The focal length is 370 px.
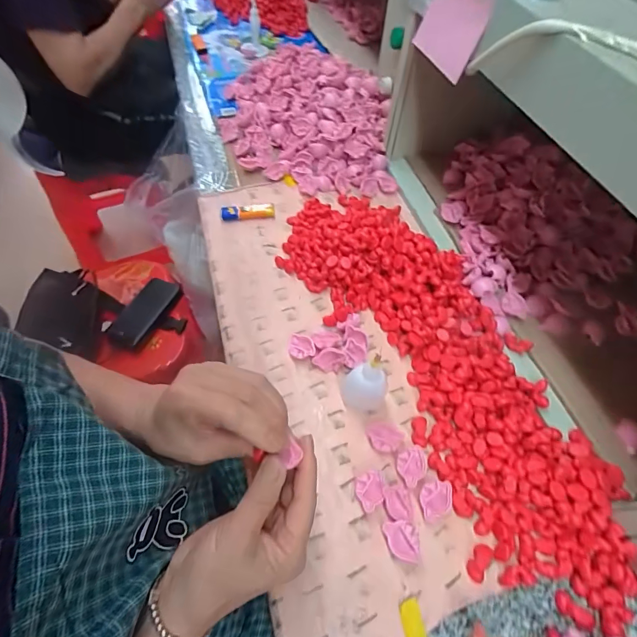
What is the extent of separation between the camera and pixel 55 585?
203 mm

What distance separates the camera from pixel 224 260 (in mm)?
516

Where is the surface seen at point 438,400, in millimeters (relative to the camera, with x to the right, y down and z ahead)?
(126, 87, 388)

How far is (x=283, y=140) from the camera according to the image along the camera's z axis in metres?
0.649

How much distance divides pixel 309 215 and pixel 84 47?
724mm

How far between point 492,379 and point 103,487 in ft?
1.227

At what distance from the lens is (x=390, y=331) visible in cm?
44.6

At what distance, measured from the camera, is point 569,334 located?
44.8 centimetres

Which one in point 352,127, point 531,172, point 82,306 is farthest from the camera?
point 82,306

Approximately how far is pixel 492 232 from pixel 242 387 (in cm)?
40.6

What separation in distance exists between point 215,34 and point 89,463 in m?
1.071

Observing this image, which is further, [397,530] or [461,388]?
[461,388]

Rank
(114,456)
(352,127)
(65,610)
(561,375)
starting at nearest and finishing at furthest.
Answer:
(65,610) < (114,456) < (561,375) < (352,127)

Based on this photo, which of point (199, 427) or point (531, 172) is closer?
point (199, 427)

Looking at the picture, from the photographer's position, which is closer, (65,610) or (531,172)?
(65,610)

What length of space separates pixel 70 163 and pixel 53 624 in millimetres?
1200

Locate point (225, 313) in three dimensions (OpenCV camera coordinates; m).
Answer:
(-0.118, -0.006, 0.463)

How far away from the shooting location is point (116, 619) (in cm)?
22.8

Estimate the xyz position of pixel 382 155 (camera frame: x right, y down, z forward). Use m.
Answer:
(0.107, -0.275, 0.619)

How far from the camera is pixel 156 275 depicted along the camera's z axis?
81.6 cm

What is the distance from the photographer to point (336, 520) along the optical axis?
34.2 cm

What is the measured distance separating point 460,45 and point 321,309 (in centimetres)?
31.3

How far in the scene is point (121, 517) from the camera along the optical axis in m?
0.245
